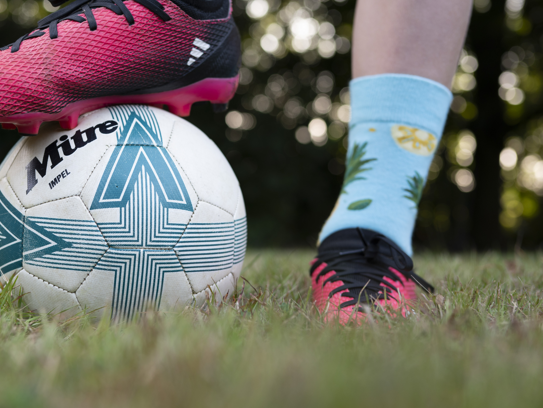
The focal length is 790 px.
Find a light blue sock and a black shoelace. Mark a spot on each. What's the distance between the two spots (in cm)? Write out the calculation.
Light blue sock: at (388, 153), depth ≈ 68.8 cm
Black shoelace: at (87, 4), depth ≈ 68.1 cm
Difference in the image plane ≈ 29.3 cm
Depth difference = 68.8 - 68.1 = 0.7 cm
Distance = √(difference in the image plane² + depth difference²) = √(29.3² + 0.7²) = 29.3 cm
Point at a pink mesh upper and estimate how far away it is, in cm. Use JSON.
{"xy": [73, 62], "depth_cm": 63.1}
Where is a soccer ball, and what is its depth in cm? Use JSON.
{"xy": [115, 216], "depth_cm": 61.0}
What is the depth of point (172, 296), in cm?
61.9
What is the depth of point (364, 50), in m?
0.71
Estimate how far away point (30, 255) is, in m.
0.63
